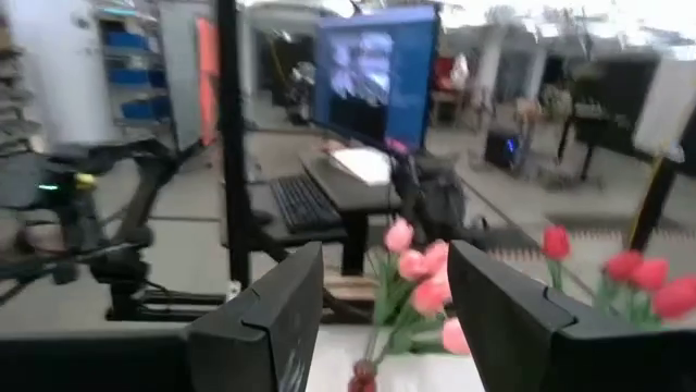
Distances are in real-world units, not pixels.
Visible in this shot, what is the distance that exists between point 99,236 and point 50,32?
12.781ft

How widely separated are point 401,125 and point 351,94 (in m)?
0.29

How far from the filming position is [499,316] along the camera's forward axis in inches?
2.91

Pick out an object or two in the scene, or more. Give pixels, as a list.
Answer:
- pink tulips [419,267]

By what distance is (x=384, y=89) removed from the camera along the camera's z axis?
1.01 m

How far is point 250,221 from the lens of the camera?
0.67 meters

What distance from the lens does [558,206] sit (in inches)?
146.63

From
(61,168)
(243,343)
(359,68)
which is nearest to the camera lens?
(243,343)

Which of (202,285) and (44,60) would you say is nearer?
(202,285)

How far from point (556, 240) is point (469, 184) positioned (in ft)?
12.77

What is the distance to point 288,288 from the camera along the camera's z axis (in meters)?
0.07

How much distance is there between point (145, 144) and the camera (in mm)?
699

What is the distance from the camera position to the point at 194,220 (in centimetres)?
295.4

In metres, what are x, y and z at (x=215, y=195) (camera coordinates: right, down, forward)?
(-1.343, -0.022, 3.408)

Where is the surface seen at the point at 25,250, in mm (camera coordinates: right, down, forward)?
(-470, 76, 497)

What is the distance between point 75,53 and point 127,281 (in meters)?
3.86

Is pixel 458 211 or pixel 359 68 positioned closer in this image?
pixel 458 211

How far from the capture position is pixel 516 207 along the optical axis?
364.6cm
